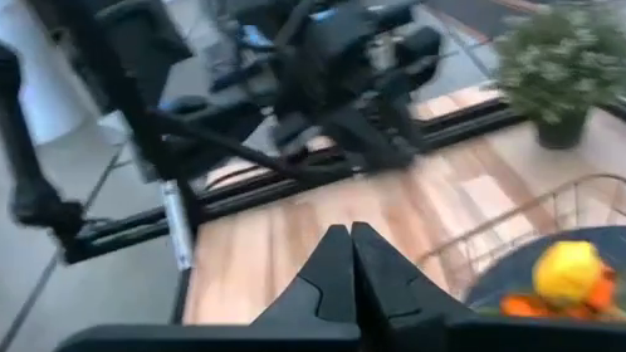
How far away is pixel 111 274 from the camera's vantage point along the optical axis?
205.4 centimetres

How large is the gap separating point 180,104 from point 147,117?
0.424 m

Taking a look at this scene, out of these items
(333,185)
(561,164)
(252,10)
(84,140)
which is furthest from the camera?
(84,140)

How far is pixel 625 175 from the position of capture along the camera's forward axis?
1.898ft

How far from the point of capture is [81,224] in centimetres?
78.6

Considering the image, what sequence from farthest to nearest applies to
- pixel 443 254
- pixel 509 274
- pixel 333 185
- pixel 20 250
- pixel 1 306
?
pixel 20 250 → pixel 1 306 → pixel 333 185 → pixel 443 254 → pixel 509 274

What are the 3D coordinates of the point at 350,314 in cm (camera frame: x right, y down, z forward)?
(0.6, 2.2, 6.4)

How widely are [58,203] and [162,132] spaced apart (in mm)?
267

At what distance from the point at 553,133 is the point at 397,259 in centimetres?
65.1

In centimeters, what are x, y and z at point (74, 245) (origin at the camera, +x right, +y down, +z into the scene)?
(-46.5, 13.6, 78.1)

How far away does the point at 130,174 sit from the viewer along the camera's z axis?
9.856 ft

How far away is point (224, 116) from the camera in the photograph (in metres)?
1.060

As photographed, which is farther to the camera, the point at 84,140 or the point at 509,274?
the point at 84,140

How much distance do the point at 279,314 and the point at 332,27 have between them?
0.318 m

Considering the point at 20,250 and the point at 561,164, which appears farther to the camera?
the point at 20,250

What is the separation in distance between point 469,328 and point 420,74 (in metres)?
0.388

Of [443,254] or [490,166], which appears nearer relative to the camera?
[443,254]

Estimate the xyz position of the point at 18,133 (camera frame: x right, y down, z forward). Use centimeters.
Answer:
(-52.2, -7.5, 70.2)

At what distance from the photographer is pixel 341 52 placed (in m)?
0.339

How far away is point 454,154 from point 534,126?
133mm

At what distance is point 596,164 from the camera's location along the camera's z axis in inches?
24.09

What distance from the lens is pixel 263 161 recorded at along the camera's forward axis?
71.3cm

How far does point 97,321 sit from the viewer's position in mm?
1811
